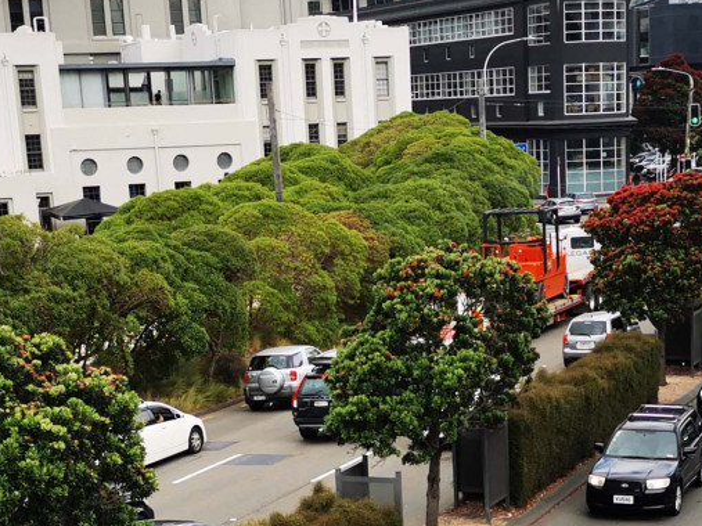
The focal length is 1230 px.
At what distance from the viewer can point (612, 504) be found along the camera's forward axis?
2036 centimetres

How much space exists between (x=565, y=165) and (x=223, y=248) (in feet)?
151

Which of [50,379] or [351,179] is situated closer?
[50,379]

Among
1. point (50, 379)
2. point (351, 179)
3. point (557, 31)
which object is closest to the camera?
point (50, 379)

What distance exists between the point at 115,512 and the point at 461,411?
8.28m

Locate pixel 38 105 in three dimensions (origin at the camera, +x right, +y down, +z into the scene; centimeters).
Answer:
(-1374, -695, 5606)

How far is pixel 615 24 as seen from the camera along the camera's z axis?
72101 millimetres

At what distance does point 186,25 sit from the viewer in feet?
236

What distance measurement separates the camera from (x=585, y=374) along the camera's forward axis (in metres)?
24.0

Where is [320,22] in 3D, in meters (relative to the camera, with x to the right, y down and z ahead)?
(-1.45, -12.36, 63.92)

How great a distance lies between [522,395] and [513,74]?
56025mm

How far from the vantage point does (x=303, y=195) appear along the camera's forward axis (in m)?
40.1

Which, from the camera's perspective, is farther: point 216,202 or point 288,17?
point 288,17

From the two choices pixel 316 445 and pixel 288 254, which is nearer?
pixel 316 445

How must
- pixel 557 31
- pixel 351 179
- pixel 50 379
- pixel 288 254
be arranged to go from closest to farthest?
pixel 50 379 → pixel 288 254 → pixel 351 179 → pixel 557 31

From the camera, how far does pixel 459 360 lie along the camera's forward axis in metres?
18.3

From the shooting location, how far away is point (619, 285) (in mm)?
28885

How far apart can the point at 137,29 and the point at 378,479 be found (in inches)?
2223

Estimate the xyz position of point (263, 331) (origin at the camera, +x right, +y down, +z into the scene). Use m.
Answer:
(-2.40, 1.94, 34.98)

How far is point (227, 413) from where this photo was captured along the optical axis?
104 ft

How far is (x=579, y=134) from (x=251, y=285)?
45.6 m

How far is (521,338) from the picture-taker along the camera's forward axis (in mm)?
19707

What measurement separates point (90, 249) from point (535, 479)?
11.9 meters
